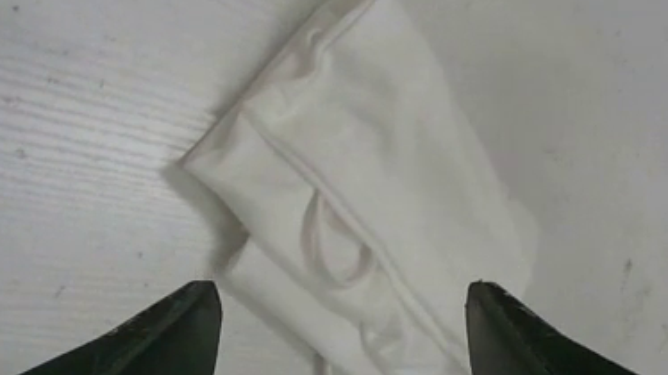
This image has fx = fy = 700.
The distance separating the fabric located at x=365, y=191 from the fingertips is 0.141 metres.
